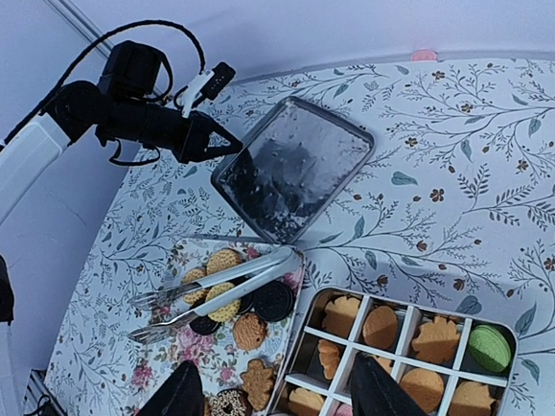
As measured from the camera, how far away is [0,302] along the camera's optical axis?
0.890 feet

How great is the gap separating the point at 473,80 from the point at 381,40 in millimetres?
165

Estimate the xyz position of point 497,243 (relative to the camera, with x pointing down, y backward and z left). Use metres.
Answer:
(0.035, -0.269, -0.216)

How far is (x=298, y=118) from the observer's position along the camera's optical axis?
48.2 centimetres

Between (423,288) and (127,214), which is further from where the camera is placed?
(127,214)

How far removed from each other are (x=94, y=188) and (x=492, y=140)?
755 mm

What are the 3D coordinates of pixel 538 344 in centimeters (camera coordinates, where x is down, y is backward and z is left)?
(12.0, -20.7, -23.1)

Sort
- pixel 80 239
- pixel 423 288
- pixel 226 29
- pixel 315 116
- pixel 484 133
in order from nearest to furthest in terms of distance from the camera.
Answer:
pixel 423 288 → pixel 484 133 → pixel 315 116 → pixel 226 29 → pixel 80 239

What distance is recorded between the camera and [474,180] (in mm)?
309

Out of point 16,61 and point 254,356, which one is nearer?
point 254,356

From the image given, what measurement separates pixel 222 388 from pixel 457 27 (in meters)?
0.57

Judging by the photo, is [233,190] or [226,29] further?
[226,29]

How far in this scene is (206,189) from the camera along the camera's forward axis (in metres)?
0.50

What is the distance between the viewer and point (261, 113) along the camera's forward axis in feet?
1.75

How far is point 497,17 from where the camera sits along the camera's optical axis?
33.4cm

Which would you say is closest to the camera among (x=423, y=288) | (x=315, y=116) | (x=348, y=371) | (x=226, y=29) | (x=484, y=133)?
(x=348, y=371)

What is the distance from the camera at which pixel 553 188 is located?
0.844 feet

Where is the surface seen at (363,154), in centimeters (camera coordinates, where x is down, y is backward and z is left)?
(-6.6, -39.5, -10.8)

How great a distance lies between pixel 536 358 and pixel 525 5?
0.43 meters

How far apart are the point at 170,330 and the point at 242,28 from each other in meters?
0.50

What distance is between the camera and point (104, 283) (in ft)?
1.72

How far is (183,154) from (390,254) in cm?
27.9

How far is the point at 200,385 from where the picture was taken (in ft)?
0.32
